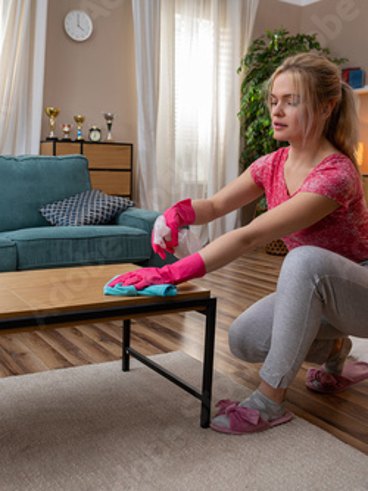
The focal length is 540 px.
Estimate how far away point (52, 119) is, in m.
4.473
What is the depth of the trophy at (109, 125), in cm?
473.4
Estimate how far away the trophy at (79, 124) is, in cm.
458.2
